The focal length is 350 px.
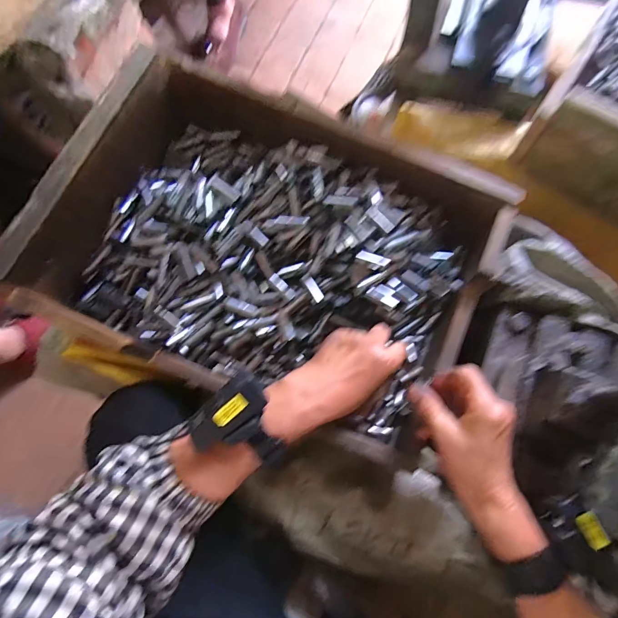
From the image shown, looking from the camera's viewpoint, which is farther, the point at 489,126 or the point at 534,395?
the point at 489,126

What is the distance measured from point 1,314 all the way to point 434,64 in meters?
0.97

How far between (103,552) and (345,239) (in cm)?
35.9

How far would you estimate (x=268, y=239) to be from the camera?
419 mm

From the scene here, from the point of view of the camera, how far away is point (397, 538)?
36.7cm

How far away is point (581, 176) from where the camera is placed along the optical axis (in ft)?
1.47

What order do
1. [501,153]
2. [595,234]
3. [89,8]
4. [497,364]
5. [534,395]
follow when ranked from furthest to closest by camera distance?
[89,8] → [595,234] → [501,153] → [497,364] → [534,395]

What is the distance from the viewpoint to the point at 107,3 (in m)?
0.72

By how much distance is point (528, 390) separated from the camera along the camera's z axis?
360 mm

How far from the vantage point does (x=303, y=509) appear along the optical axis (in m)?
0.39

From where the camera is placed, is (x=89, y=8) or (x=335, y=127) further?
(x=89, y=8)

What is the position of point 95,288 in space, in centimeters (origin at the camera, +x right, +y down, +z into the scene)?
(-25.0, -2.2, 43.3)

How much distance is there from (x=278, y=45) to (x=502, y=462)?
4.332 feet

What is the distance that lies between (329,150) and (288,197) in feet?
0.25

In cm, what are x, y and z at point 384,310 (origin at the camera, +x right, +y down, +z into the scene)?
(8.9, 0.3, 40.5)

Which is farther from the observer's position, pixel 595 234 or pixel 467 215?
pixel 595 234

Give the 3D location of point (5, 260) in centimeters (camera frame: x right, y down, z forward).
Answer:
(-28.3, -4.4, 35.2)

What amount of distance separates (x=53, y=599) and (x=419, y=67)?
0.72 metres

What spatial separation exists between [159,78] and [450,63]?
1.337 ft

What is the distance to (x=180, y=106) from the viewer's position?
47.4cm

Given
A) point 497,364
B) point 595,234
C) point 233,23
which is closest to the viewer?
point 497,364

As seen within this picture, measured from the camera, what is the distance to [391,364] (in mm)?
341

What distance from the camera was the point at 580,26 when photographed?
532 millimetres
